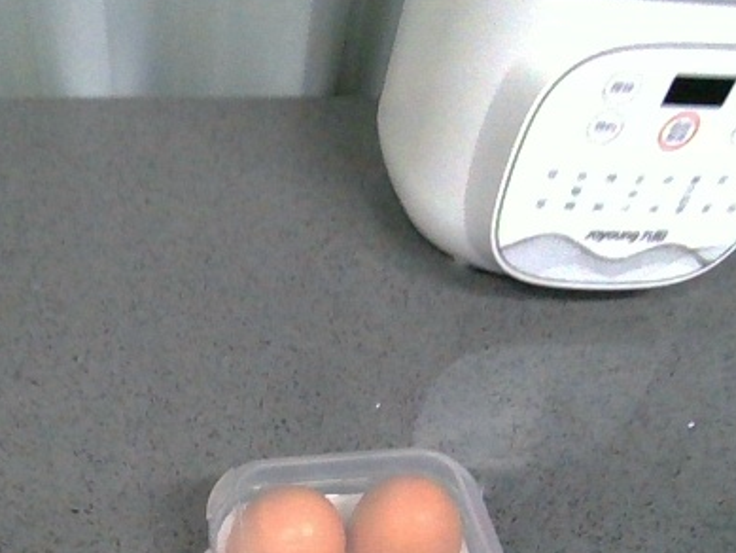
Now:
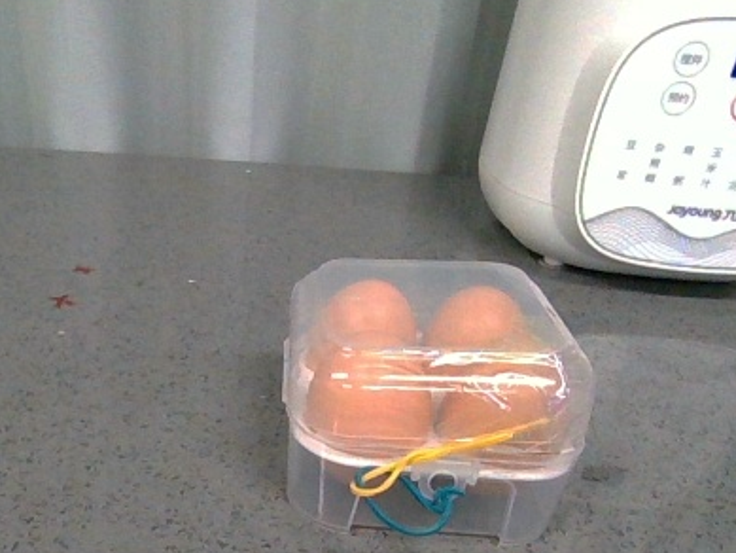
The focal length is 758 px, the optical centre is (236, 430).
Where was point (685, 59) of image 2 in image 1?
[616, 88]
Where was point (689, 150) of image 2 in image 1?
[612, 178]
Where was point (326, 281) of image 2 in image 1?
[245, 491]
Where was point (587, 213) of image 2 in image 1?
[503, 240]
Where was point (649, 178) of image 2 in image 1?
[569, 206]
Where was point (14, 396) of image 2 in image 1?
out of view
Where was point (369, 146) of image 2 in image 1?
[249, 70]
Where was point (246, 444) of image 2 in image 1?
out of view
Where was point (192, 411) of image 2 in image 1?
out of view
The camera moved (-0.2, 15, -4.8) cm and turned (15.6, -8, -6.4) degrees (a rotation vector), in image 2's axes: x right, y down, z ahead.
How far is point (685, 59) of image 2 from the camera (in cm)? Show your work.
Match in image 1: (616, 88)
Lens distortion: small
Corrected for the turn = (616, 88) rotated by (-15.6, 8, 6.4) degrees = (749, 345)
Disparity in y = 345 − 59 = 286 px
Pixels from centre = 345 − 430 = -85 px
Depth = (focal length × move down − pixels from centre × move ahead) / disparity = (758 × 15 − (-85) × (-4.8)) / 286 = (11370 − 408) / 286 = 10962 / 286 = 38.3 cm
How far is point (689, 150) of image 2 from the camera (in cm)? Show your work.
Match in image 1: (612, 178)
Lens distortion: small
Corrected for the turn = (612, 178) rotated by (-15.6, 8, 6.4) degrees = (749, 432)
Disparity in y = 432 − 150 = 282 px
Pixels from centre = 432 − 430 = 2 px
Depth = (focal length × move down − pixels from centre × move ahead) / disparity = (758 × 15 − 2 × (-4.8)) / 282 = (11370 − (-9.6)) / 282 = 11379.6 / 282 = 40.4 cm
